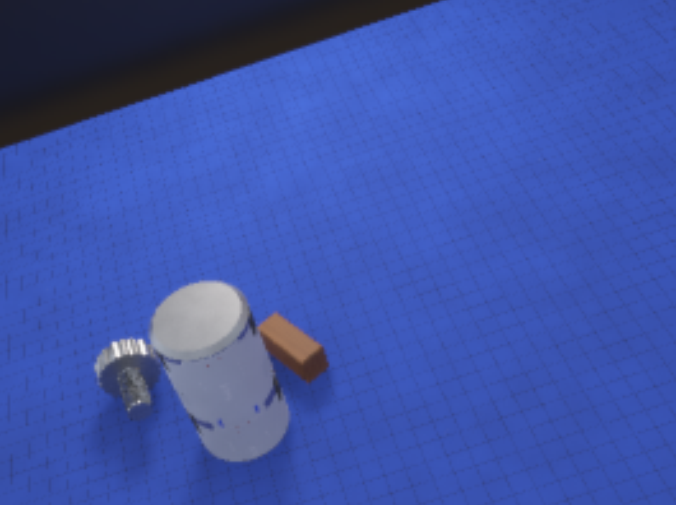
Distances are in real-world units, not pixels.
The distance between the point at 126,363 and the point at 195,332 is 132 millimetres.
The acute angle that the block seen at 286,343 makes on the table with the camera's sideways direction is 47°.
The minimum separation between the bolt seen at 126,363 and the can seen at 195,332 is 32 millimetres.
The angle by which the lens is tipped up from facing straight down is 47°.
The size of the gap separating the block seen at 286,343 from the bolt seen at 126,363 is 76 millimetres.
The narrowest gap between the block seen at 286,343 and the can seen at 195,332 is 22 millimetres.
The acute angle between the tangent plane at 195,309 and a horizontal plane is 0°.
